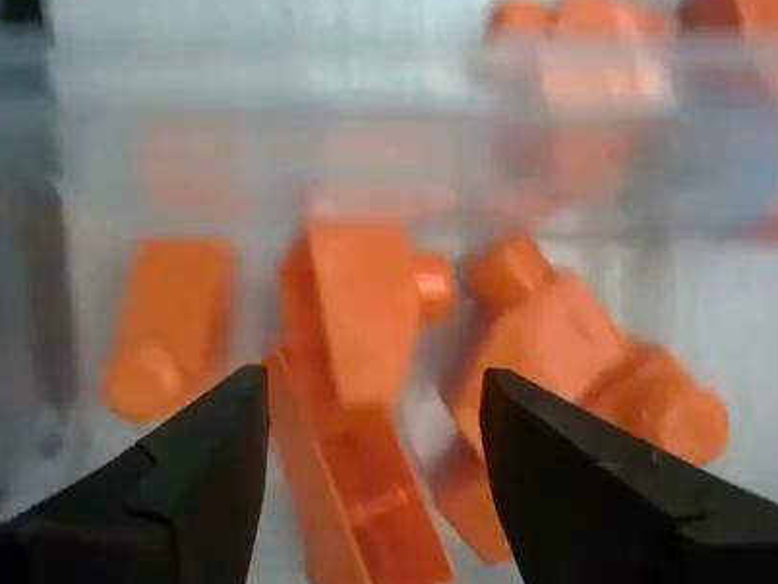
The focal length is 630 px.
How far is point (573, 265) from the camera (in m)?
0.240
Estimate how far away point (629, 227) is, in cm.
23.8
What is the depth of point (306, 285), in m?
0.210
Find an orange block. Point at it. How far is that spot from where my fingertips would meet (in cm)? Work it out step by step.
Where the fingertips would meet: pixel (382, 392), depth ≈ 10.9 cm
Orange block: pixel (175, 325), depth ≈ 20.9 cm
Forward = object depth − fingertip depth = 20.9 − 10.9 = 10.0 cm
Right of the fingertips ≈ -5.9 cm
Down from the fingertips ≈ -0.5 cm
Total distance = √(forward² + right² + down²) = √(10.0² + (-5.9)² + (-0.5)²) = 11.6 cm
